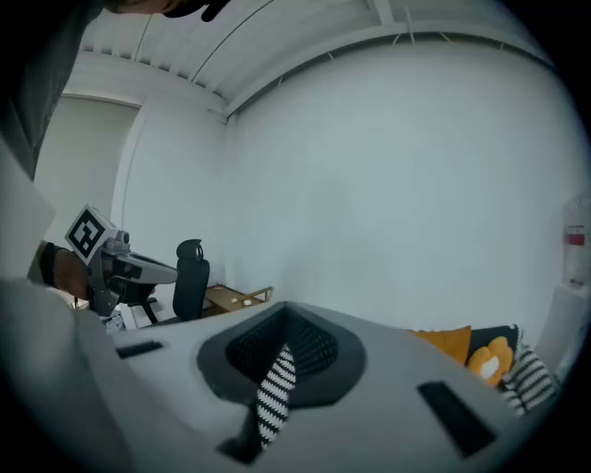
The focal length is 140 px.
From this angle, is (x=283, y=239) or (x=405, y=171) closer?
(x=405, y=171)

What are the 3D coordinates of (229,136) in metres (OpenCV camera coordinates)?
(-0.740, -1.228, 1.427)

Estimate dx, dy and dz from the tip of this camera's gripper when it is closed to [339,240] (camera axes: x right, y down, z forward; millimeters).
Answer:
(296, -26, 682)

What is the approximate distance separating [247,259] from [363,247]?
92.9 centimetres

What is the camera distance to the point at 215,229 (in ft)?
4.569

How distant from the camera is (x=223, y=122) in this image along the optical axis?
1.406 metres

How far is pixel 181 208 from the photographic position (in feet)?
3.691

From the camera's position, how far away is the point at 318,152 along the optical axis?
867 millimetres

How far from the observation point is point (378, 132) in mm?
650

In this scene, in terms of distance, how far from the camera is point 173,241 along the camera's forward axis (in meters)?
1.064

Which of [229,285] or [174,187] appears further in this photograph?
[229,285]

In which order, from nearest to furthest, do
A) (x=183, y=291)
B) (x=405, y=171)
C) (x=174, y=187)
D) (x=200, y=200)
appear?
1. (x=405, y=171)
2. (x=183, y=291)
3. (x=174, y=187)
4. (x=200, y=200)

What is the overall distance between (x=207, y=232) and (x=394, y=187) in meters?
1.593

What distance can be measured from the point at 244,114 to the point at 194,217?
4.514 feet

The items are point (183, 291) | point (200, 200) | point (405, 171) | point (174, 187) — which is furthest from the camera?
point (200, 200)

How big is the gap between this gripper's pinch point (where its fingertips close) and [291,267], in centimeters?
87.3

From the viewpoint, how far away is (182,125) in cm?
103.2

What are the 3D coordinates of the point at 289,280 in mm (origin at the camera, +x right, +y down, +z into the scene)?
(-2, 316, 969)

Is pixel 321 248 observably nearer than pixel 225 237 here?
Yes

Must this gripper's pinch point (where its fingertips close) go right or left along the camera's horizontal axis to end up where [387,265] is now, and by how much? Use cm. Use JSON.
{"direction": "right", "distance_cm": 51.9}

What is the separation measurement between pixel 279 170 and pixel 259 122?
71.7 cm

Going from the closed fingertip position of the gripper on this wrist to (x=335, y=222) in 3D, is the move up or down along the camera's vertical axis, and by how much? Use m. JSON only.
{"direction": "up", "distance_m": 0.136}

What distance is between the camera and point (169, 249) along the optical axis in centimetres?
103.3

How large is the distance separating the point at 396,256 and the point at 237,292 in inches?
50.44

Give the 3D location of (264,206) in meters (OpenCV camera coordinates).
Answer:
(-0.205, -0.240, 1.110)

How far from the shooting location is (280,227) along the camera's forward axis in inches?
40.22

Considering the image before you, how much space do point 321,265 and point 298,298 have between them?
0.984 feet
